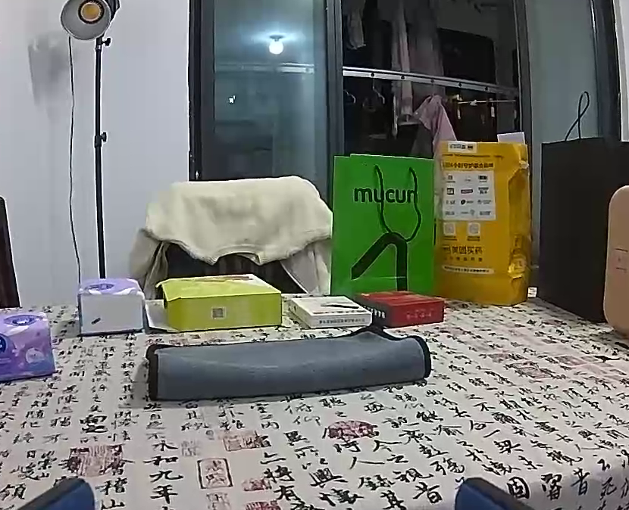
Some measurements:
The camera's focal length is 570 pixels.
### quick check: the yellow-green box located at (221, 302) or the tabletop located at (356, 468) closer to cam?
The tabletop sits closer.

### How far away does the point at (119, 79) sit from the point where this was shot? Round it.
About 86 in.

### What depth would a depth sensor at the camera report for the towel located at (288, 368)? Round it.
About 21 in.

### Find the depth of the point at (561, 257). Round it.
The depth is 40 in.

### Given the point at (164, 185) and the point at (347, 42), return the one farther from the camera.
The point at (347, 42) is more distant.

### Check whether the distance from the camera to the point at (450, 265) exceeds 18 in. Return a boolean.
true

